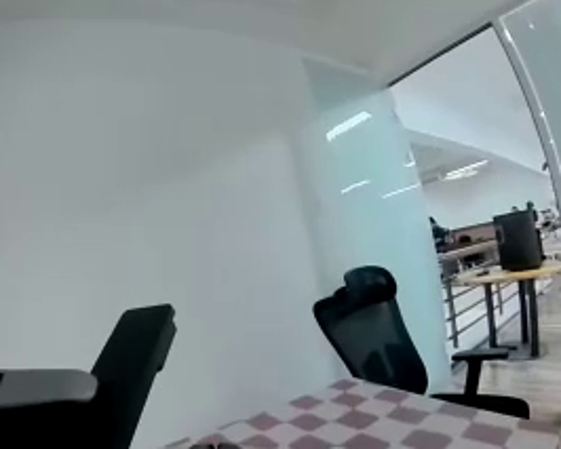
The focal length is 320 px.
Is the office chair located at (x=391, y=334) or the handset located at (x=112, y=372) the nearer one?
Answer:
handset
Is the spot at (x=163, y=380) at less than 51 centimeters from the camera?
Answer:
no
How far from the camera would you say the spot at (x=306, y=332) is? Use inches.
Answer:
59.8
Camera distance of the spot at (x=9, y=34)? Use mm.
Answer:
1040
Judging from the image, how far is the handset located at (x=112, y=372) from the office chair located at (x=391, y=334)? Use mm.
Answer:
1347
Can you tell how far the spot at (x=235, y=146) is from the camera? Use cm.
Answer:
153.3
